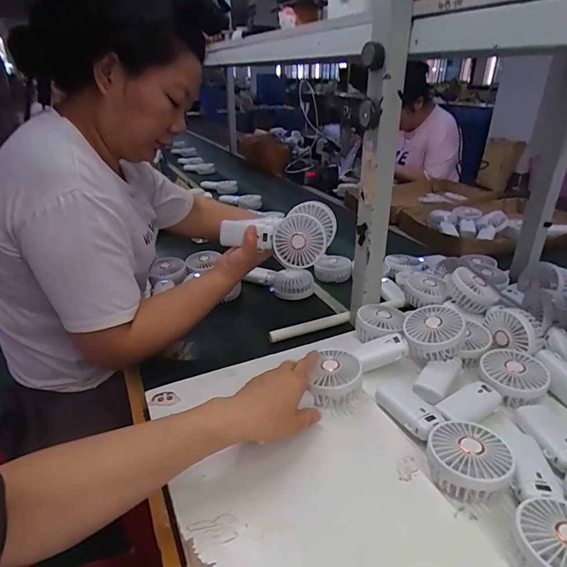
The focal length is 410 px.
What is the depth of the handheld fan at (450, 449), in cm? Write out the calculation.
Endpoints: (375, 398), (515, 472)
Physical size ≈ 19.0 cm
Apparent size = √((515 − 375)² + (472 − 398)²) = 158 px
Depth = focal length × physical size ÷ apparent size = 410 × 19.0 ÷ 158 = 49.3 cm
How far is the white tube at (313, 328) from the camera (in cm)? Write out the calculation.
Endpoints: (268, 338), (350, 317)
Physical size ≈ 15.5 cm
Apparent size = √((350 − 268)² + (338 − 317)²) = 85 px
Depth = focal length × physical size ÷ apparent size = 410 × 15.5 ÷ 85 = 74.8 cm
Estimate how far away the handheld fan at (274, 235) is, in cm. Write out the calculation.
Endpoints: (219, 240), (326, 240)
Physical size ≈ 17.9 cm
Apparent size = 326 − 219 = 107 px
Depth = focal length × physical size ÷ apparent size = 410 × 17.9 ÷ 107 = 68.6 cm
